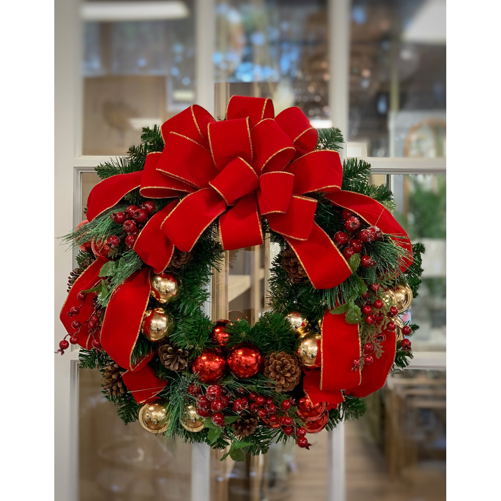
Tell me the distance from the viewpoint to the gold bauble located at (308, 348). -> 109.8 centimetres.
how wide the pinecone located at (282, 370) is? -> 6.6 centimetres.
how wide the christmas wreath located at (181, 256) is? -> 59.4 centimetres.
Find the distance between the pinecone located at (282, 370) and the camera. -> 108.3 centimetres.
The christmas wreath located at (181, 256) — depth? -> 111.5 centimetres.
